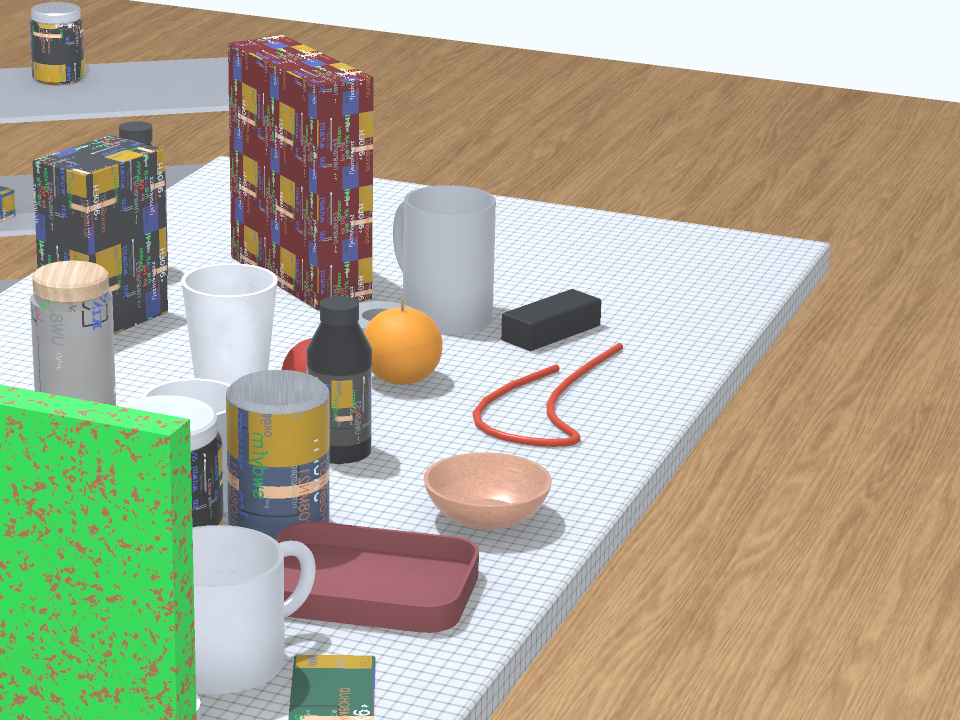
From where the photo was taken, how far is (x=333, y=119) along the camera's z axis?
2222mm

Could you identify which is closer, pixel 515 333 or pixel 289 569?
pixel 289 569

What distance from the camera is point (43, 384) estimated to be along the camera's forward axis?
1.955 metres

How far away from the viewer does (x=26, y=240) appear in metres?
5.221

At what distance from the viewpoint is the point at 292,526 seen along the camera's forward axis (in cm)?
183.3

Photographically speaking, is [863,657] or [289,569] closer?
[289,569]

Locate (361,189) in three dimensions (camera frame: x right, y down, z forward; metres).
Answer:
(-0.105, -0.151, 2.263)

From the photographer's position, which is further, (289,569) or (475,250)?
(475,250)

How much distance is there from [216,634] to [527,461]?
1.192 ft

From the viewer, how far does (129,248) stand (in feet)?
7.236

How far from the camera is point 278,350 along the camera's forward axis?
219.2cm

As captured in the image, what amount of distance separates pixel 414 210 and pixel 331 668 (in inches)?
24.52

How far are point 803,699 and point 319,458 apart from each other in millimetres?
1857

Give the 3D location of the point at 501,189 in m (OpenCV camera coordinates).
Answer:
(0.047, -0.372, 5.592)

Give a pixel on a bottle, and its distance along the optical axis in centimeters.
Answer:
(344, 377), 195.3 centimeters

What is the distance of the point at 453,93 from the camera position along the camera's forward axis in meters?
6.268

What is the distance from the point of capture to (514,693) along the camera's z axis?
3555 millimetres

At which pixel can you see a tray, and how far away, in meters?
[382, 576], 1.799 meters

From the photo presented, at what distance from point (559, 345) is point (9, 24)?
4.819 meters
